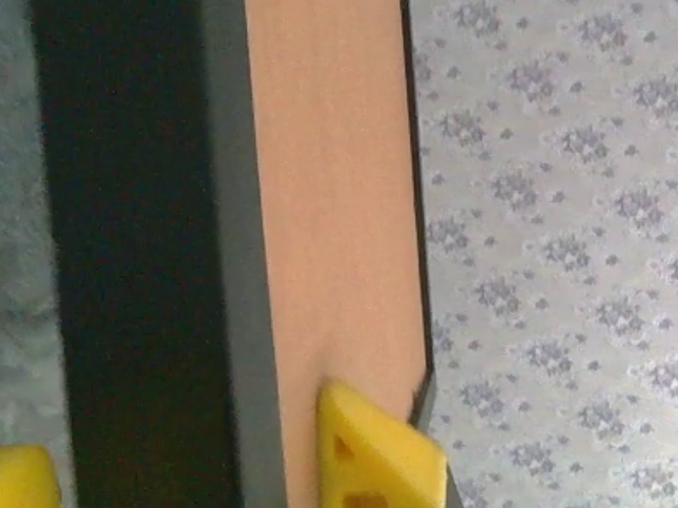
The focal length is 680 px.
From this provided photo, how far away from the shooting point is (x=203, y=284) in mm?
89

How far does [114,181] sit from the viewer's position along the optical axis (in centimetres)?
8.9

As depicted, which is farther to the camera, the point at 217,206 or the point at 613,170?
the point at 613,170

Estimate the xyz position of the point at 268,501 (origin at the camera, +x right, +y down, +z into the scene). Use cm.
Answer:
(-1.1, 3.8, 10.4)

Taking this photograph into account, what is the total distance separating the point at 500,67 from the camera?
2.266 ft

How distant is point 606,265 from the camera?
692mm

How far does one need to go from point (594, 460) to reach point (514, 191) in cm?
30.5

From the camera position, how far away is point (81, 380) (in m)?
0.093

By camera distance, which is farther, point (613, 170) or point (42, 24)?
point (613, 170)

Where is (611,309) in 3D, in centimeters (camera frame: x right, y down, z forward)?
(28.8, 5.9, 69.7)

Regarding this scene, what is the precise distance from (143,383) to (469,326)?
66.5cm

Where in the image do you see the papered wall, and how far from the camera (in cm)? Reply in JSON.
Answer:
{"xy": [647, 162], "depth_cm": 67.0}

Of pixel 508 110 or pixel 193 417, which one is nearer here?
pixel 193 417

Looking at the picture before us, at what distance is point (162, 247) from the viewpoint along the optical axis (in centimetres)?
8.9

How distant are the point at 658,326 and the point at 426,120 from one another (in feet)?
1.071

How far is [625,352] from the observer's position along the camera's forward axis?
0.699 m

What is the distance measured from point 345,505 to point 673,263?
0.635m

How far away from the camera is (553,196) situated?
2.281 feet
